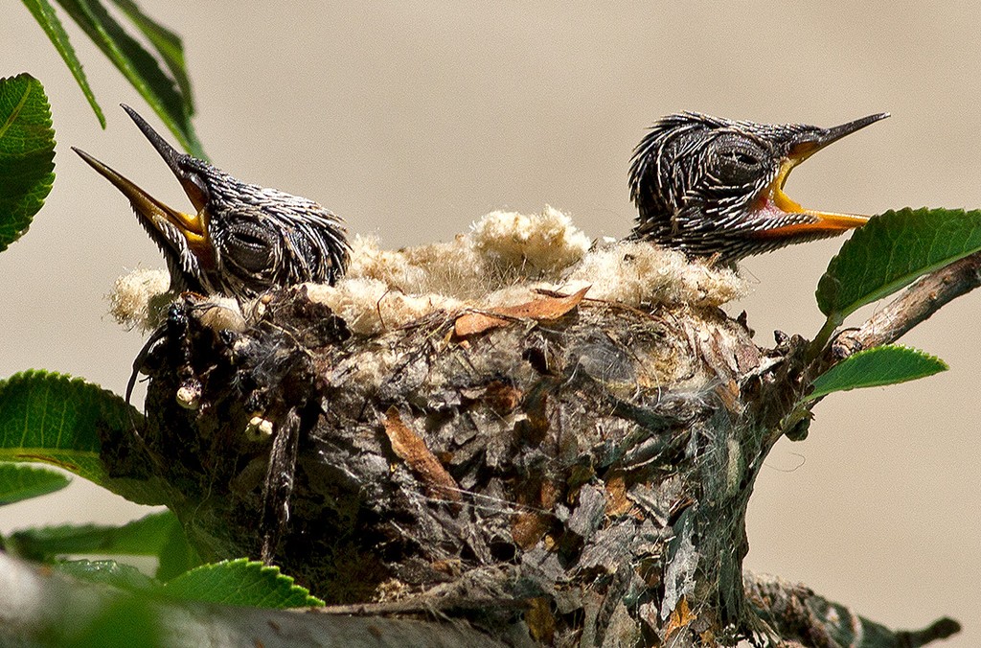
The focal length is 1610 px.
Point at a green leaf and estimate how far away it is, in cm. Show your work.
Pixel: (97, 538)
Endpoints: (9, 543), (179, 526)
Size in pixels = sqrt((179 - 9)**2 + (543 - 526)**2) = 171 px
True size ~ 1.1 cm
Distance = focal length * true size / size in pixels = 1610 * 1.1 / 171 = 10.4 cm
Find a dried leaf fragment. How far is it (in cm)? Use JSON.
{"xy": [516, 312], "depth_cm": 10.2}
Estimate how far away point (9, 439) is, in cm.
9.4
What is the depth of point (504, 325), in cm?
10.1
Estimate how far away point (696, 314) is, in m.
0.107
